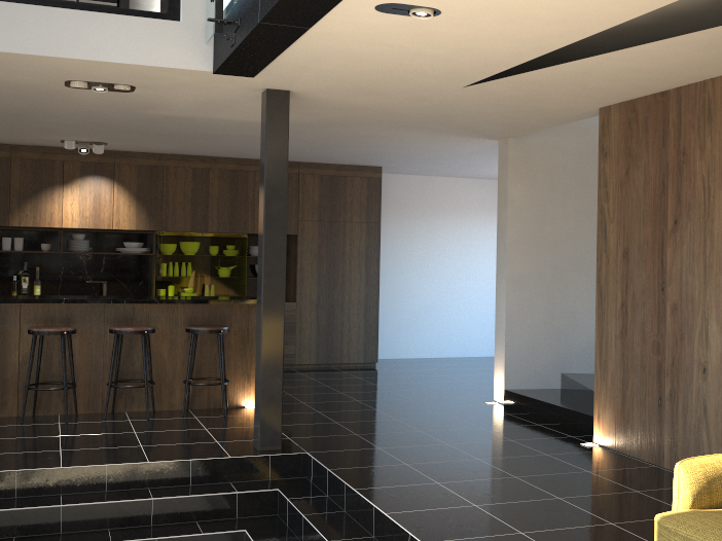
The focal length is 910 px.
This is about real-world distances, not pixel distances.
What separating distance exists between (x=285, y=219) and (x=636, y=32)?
2.84m

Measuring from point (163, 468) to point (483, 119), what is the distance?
156 inches

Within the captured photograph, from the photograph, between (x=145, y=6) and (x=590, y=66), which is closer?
(x=590, y=66)

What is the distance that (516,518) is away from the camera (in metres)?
5.11

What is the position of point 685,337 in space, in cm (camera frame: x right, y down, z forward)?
(223, 46, 617)

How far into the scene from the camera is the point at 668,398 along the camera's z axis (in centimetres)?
635

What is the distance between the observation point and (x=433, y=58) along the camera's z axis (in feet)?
18.4

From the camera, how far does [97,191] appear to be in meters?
11.1

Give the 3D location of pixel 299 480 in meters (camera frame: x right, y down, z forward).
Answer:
(-0.44, 1.52, 6.70)

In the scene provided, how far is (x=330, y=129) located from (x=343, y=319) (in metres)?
3.87

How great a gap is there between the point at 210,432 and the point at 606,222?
362 centimetres

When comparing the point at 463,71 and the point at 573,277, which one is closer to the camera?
the point at 463,71

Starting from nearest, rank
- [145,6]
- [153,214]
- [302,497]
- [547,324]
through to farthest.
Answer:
[302,497] → [547,324] → [153,214] → [145,6]

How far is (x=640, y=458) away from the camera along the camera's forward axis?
665 centimetres

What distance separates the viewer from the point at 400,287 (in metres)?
13.3

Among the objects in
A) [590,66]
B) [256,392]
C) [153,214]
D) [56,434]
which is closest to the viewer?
[590,66]

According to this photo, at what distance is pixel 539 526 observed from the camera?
497 centimetres

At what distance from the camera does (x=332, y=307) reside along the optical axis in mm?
12094

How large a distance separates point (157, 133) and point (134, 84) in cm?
271

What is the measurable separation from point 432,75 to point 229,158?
19.3 ft

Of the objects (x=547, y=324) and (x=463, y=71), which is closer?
(x=463, y=71)

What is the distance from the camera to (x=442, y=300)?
1355 cm

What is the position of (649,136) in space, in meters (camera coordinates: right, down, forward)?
(2.12, -0.99, 6.58)
